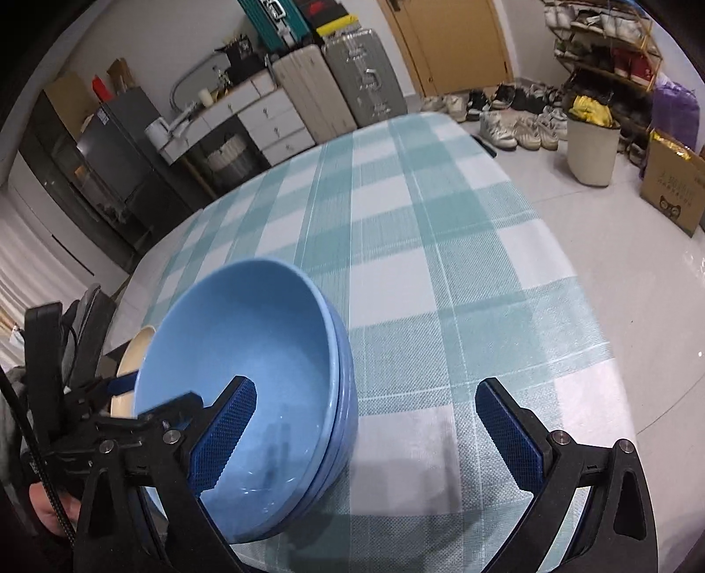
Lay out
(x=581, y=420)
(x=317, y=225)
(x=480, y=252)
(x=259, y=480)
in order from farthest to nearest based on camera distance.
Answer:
(x=317, y=225)
(x=480, y=252)
(x=259, y=480)
(x=581, y=420)

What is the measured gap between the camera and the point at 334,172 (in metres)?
0.416

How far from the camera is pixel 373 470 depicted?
0.534ft

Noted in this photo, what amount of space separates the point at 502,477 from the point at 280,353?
18.0cm

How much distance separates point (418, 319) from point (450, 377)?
5.5 cm

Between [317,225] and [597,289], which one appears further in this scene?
[597,289]

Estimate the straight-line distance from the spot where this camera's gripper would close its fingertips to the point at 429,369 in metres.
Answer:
0.076

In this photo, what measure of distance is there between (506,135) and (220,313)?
1.353m

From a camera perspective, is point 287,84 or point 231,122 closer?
point 287,84

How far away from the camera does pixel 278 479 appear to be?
0.151 m

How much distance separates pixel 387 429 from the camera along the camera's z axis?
0.176 metres

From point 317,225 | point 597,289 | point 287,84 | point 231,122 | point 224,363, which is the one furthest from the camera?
point 231,122

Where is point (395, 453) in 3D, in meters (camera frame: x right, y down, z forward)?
(0.021, 0.101, 0.164)

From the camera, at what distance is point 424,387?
183 millimetres

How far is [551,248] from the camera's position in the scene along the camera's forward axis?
0.198 meters

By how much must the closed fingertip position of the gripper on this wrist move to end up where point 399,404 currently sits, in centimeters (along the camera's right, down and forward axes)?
(2.4, 3.4, 5.4)

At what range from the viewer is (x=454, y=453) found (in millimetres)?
150

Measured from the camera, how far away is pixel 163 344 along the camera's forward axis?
0.541 feet

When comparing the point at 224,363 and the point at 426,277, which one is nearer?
the point at 224,363

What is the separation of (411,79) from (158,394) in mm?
2378

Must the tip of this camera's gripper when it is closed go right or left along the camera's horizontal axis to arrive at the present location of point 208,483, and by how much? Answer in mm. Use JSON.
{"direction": "left", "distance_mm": 51}

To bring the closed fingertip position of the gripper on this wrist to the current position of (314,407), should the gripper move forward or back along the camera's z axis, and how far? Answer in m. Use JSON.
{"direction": "forward", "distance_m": 0.044}

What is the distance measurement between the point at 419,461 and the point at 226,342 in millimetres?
171

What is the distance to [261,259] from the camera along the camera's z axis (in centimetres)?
15.6

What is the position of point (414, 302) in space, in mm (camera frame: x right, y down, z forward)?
(42, -3, 225)

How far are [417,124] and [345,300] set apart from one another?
1.308 feet

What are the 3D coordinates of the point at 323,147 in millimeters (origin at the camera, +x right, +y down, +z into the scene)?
(-90, -345, 514)
